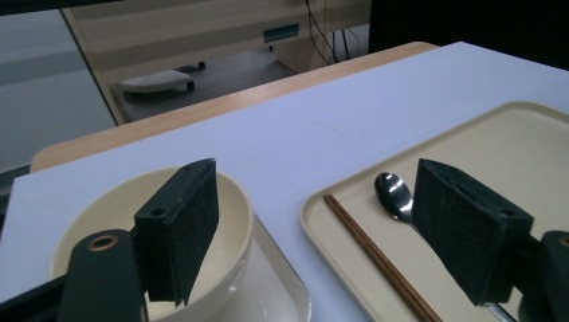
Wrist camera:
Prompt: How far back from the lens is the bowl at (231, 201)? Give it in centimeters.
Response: Close to 21.8 centimeters.

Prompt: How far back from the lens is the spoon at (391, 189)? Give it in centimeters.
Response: Close to 26.7 centimeters.

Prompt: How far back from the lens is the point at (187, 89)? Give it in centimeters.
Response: Close to 183.8 centimeters.

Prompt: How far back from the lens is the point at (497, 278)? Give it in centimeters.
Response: Close to 6.8 centimeters.

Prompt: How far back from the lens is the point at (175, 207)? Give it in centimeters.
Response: Close to 7.2 centimeters.

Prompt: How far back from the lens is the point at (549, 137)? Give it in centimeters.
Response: Close to 34.6 centimeters.

